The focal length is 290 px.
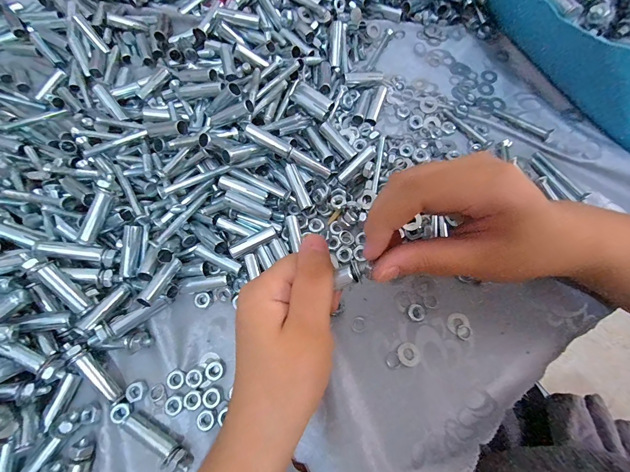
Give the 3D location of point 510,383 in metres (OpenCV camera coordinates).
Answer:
(0.144, 0.109, 0.217)

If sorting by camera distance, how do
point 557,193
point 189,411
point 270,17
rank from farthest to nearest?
1. point 270,17
2. point 557,193
3. point 189,411

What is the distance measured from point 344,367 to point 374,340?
30 mm

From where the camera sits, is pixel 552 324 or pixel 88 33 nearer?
pixel 552 324

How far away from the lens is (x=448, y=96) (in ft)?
0.96

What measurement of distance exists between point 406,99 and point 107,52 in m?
0.32

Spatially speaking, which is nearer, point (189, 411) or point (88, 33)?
point (189, 411)

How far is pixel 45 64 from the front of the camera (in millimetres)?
315

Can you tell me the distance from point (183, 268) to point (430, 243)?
0.19 meters

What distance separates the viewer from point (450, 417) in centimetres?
21.1

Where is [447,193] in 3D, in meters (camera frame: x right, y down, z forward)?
(0.061, -0.020, 0.135)

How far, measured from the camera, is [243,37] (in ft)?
0.94

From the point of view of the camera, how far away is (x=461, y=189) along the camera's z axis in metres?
0.13

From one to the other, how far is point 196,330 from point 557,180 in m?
0.33

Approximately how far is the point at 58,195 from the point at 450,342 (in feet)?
1.07

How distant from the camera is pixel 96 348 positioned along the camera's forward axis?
0.709ft

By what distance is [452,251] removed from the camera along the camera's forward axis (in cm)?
14.8

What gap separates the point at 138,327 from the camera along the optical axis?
232 mm

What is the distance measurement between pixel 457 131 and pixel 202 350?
0.963ft

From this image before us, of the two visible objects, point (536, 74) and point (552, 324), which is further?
point (536, 74)

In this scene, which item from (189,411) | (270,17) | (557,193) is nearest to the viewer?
(189,411)

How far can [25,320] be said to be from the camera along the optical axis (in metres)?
0.20

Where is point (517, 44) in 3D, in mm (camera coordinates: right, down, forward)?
(209, -199, 304)
